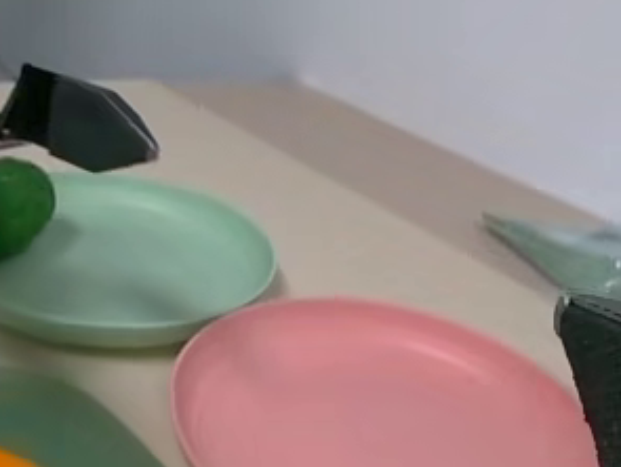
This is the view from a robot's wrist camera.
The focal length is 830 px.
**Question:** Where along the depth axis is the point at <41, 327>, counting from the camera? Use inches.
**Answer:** Around 15.0 in.

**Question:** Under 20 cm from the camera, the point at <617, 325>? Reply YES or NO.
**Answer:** YES

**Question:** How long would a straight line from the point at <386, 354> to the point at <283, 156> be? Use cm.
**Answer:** Estimated: 32.3 cm.

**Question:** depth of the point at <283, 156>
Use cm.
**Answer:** Its depth is about 74.6 cm.

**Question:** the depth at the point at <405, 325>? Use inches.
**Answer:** The depth is 18.9 in.

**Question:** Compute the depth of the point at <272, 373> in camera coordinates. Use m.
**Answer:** Roughly 0.415 m.

